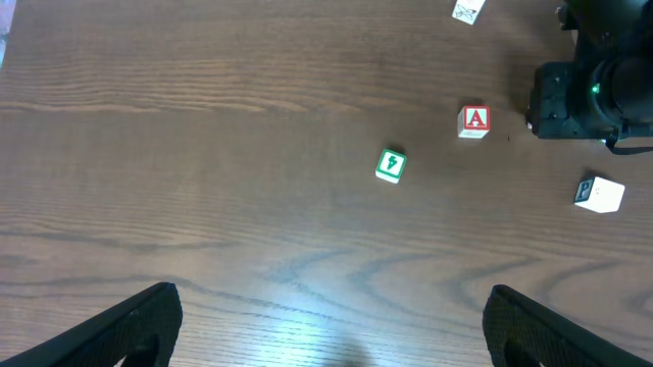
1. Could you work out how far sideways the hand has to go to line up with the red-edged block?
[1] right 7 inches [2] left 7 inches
[1]
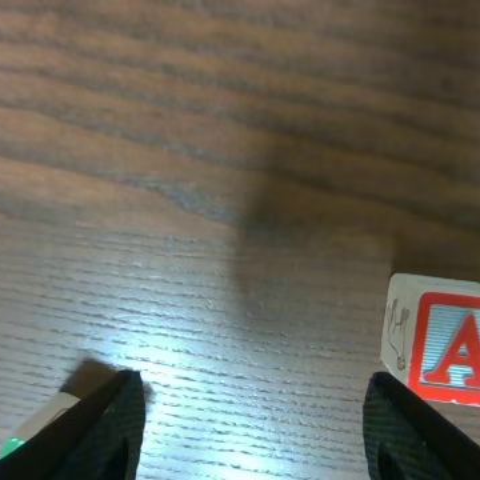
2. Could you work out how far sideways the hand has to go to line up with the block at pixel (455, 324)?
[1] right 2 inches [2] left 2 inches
[1]
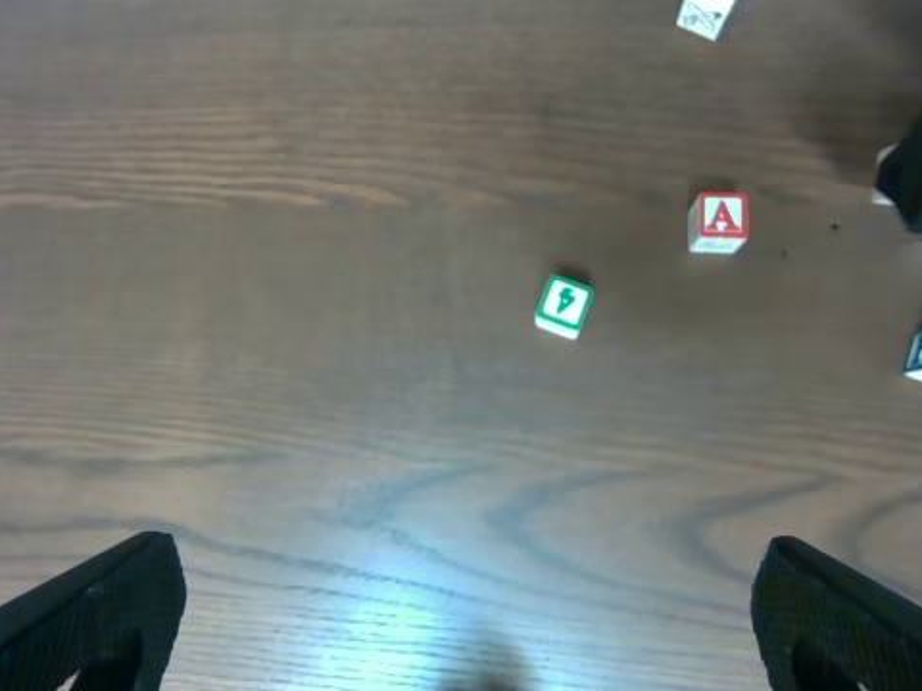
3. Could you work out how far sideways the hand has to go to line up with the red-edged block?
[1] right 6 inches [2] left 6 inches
[1]
